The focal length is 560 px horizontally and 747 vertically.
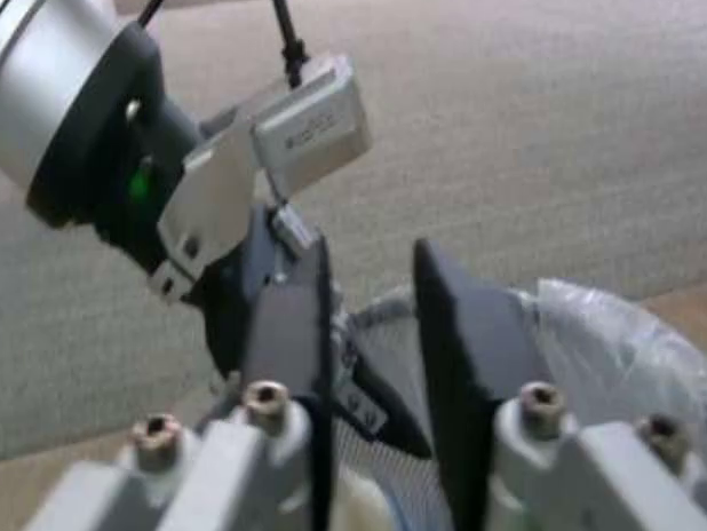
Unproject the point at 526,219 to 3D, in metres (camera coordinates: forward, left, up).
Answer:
(1.130, -0.346, 0.069)

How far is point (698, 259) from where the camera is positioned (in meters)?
0.995

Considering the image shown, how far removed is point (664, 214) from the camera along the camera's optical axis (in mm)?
1110

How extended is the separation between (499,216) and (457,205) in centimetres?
9.2

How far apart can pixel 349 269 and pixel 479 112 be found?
71.2cm

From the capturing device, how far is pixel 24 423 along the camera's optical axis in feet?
2.516

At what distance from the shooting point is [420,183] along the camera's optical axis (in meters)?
1.255

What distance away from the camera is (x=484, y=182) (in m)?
1.243

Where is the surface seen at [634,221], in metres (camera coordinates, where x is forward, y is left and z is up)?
(1.102, -0.546, 0.064)

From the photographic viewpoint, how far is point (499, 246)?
1.059 meters

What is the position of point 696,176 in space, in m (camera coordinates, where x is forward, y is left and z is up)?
(1.219, -0.735, 0.142)

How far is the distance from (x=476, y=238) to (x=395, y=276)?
0.197m

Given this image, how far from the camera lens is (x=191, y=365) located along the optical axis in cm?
84.6

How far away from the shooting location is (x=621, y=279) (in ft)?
3.169

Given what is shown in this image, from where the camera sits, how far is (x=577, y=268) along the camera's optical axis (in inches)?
39.13
